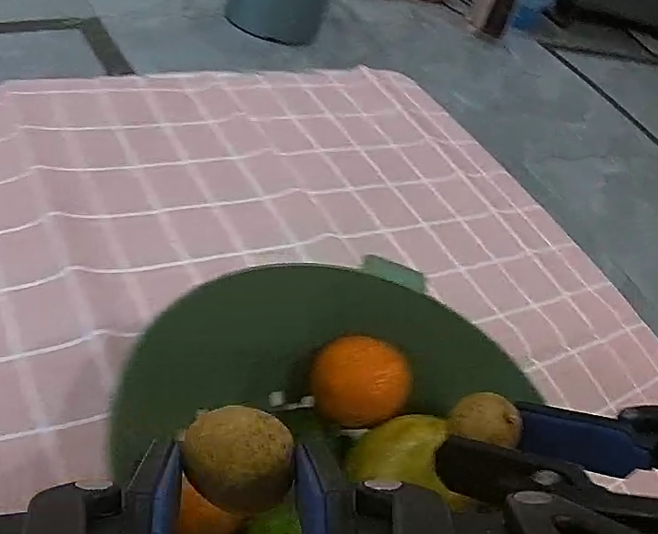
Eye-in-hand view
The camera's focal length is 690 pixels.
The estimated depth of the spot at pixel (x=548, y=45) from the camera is 90.6 inches.
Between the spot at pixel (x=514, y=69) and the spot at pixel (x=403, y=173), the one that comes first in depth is the spot at pixel (x=403, y=173).
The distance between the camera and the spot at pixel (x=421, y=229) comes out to 19.9 inches.
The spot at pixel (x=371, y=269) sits 12.6 inches from the camera.
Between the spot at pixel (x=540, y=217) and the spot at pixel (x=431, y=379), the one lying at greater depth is the spot at pixel (x=540, y=217).
